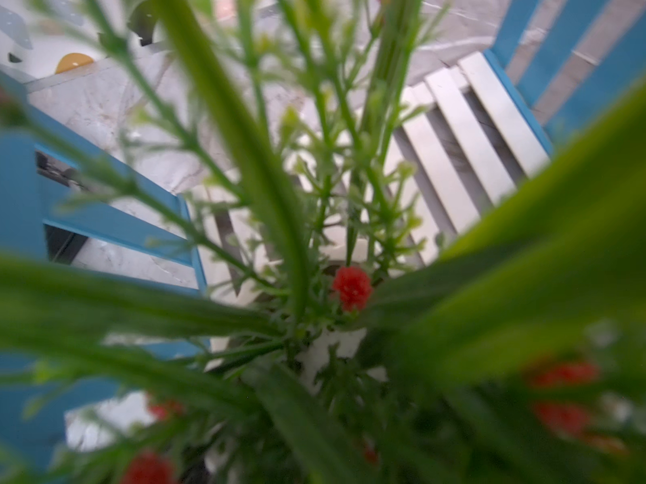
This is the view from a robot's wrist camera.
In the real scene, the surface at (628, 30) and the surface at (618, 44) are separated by 5 millimeters, point to point.
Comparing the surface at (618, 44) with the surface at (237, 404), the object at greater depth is the surface at (618, 44).
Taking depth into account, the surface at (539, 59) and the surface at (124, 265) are 339 millimeters apart.
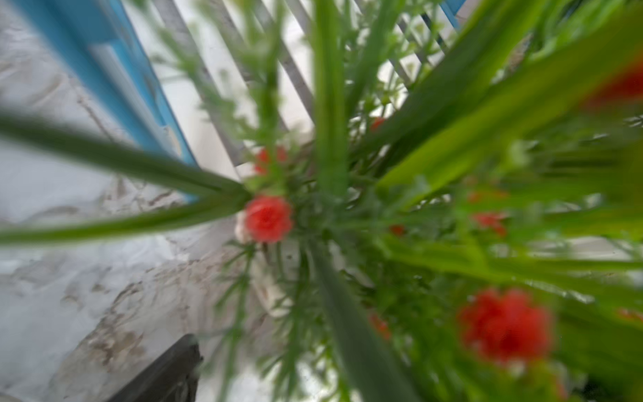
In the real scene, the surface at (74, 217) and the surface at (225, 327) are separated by 108 millimeters, point to point.
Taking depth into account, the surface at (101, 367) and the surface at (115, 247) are 61 millimeters apart.
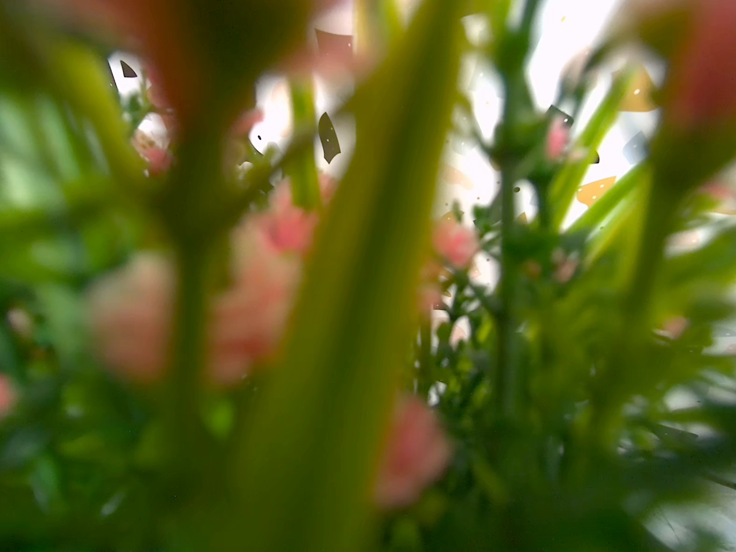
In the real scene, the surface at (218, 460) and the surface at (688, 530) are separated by 163 millimeters, point to point.
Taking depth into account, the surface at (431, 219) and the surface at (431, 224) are 1 millimeter apart.
